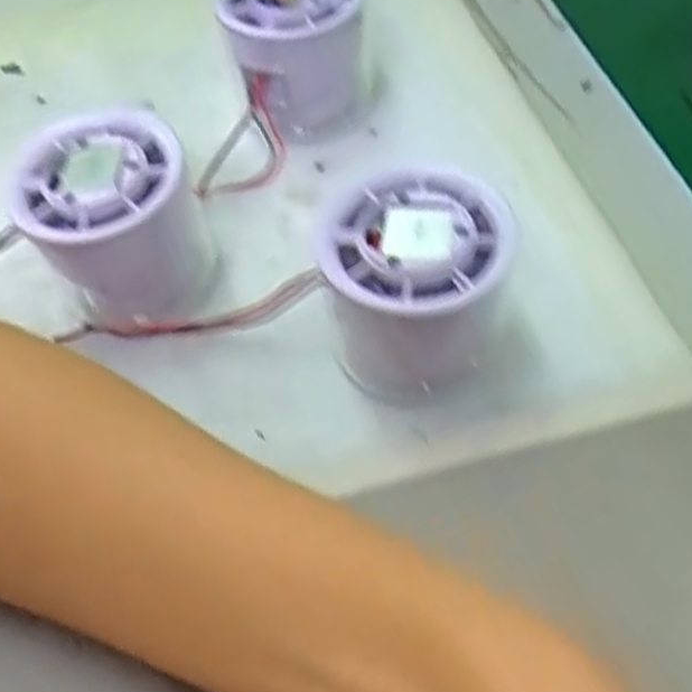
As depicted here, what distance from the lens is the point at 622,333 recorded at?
302mm

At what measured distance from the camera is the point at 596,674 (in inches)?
6.48

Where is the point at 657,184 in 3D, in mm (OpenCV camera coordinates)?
(121, -63, 348)

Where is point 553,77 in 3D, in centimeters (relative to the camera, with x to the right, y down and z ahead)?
(9.0, -11.6, 38.7)

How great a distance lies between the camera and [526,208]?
1.126 ft

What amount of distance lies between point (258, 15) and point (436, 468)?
0.589 ft

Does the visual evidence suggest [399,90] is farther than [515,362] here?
Yes

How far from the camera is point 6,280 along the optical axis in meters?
0.339

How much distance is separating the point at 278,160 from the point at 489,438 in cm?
15.1

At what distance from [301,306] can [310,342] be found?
0.012 meters

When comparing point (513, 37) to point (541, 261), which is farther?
point (513, 37)

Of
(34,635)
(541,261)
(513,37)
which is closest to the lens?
(34,635)

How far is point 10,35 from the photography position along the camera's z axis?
427mm

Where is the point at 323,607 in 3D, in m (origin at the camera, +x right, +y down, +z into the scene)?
(-0.005, 0.053, 0.183)

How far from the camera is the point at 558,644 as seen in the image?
0.168 metres

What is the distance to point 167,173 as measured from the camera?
11.04 inches

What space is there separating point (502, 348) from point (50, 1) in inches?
11.77

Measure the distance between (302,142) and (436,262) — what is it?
5.34 inches

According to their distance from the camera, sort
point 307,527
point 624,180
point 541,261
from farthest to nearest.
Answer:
point 624,180 → point 541,261 → point 307,527

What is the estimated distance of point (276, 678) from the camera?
0.188 meters

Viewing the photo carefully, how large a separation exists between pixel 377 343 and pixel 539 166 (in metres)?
0.120

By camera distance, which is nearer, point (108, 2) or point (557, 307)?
point (557, 307)

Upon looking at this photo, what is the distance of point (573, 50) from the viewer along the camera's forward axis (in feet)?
1.294
